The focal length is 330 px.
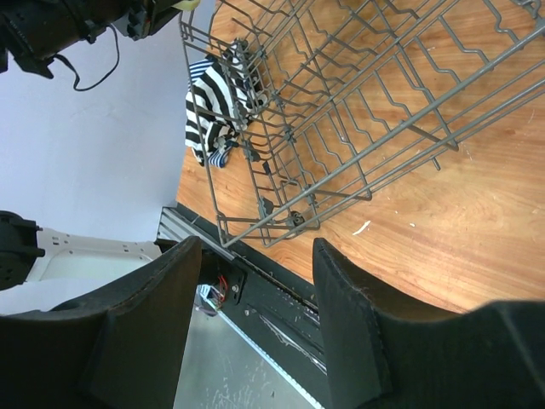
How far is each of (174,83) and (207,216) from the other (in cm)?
36.1

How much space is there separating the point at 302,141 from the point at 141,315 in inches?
19.28

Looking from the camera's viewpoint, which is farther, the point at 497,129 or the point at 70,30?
the point at 497,129

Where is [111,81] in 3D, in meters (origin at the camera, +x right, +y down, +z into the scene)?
(-0.363, -0.278, 0.755)

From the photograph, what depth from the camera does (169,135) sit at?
34.42 inches

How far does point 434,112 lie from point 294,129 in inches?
8.70

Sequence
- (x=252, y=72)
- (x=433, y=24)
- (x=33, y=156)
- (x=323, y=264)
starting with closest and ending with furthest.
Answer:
1. (x=323, y=264)
2. (x=433, y=24)
3. (x=252, y=72)
4. (x=33, y=156)

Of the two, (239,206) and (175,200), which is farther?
(175,200)

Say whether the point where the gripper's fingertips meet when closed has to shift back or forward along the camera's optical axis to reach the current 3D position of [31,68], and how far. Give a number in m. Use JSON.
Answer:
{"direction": "forward", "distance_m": 0.160}

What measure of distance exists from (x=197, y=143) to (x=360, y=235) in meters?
0.422

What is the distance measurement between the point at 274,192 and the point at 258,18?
366mm

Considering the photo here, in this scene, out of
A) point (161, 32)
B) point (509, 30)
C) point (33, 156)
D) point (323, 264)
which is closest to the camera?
point (323, 264)

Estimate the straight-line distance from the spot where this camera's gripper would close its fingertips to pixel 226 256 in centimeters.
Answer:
55.2

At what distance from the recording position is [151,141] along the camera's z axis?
848 millimetres

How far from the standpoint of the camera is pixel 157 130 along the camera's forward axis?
2.788 ft

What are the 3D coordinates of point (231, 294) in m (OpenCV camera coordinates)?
(-0.077, 0.183, 0.658)

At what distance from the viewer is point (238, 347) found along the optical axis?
632 mm

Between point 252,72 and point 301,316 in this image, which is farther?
point 252,72

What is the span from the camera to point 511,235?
0.331 meters

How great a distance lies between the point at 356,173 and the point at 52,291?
2.546 ft

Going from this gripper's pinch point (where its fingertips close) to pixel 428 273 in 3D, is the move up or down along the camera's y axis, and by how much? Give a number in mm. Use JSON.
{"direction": "down", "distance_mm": 64}

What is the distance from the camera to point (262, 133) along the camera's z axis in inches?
24.83

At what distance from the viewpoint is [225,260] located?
0.682m

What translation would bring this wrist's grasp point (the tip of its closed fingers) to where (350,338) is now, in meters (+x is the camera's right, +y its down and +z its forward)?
(0.026, 0.014, -0.067)

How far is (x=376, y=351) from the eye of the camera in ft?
0.203

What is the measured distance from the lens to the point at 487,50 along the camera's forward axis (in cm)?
35.7

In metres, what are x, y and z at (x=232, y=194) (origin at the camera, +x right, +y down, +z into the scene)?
(-0.077, -0.016, 0.690)
